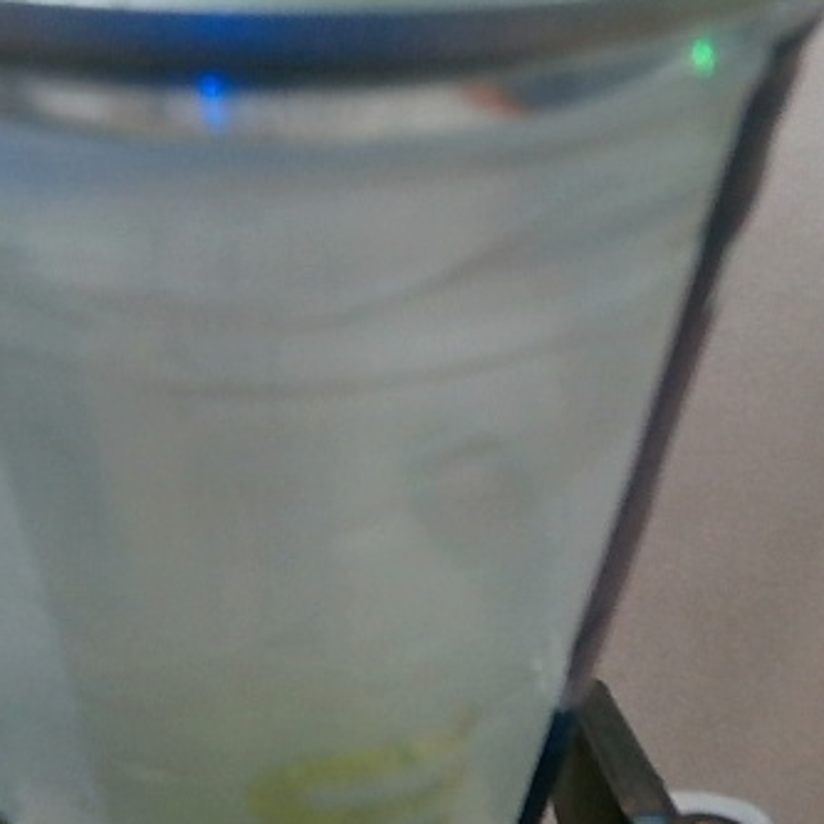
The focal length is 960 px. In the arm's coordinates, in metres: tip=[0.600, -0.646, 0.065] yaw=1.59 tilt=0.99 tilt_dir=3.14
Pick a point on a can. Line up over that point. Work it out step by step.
Can: pixel (275, 513)
Spot straight below the gripper: (271, 734)
Error right in the picture ≈ 0.003 m
Error up in the picture ≈ -0.017 m (measured in the arm's xy plane; from this camera angle, the point appears above the landing spot)
Picture right, in the arm's axes = (cos(yaw), sin(yaw)) = (cos(1.59), sin(1.59)) = (-0.019, 1.000)
Picture up, in the arm's axes = (-sin(yaw), cos(yaw)) = (-1.000, -0.019)
Move = error right * picture right + error up * picture up = 0.003 * (-0.019, 1.000) + (-0.017) * (-1.000, -0.019) = (0.017, 0.003) m
Goal = tip + move = (0.600, -0.646) + (0.017, 0.003) = (0.617, -0.643) m
Length of the move = sqrt(0.017^2 + 0.003^2) = 0.017 m
Already lined up (within 0.02 m)? 0.017 < 0.02, so yes
